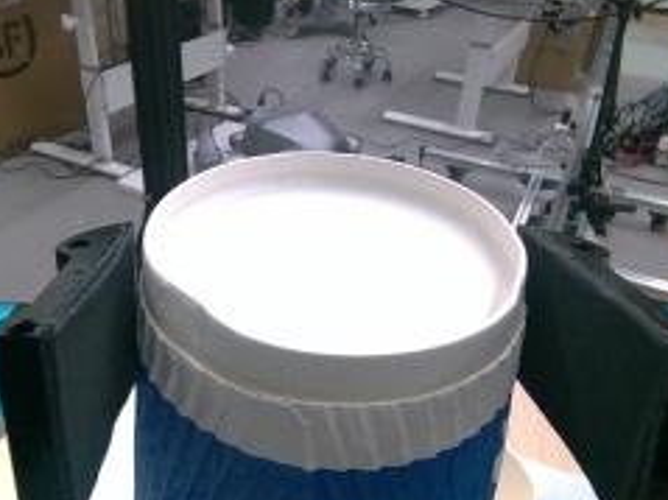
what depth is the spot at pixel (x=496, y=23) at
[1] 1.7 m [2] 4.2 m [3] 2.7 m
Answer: [3] 2.7 m
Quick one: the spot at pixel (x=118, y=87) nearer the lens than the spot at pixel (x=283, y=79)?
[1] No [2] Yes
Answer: [2] Yes
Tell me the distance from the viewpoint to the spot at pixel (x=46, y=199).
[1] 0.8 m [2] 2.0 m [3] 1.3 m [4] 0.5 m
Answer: [2] 2.0 m
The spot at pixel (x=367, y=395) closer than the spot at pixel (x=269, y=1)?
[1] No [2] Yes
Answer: [2] Yes
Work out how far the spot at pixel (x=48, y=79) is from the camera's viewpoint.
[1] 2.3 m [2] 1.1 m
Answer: [1] 2.3 m
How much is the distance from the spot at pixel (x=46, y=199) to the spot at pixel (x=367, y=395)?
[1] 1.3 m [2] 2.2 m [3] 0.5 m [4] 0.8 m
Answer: [2] 2.2 m
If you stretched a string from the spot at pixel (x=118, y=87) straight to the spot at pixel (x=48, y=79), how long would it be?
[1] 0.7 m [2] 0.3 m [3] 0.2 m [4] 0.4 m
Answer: [4] 0.4 m
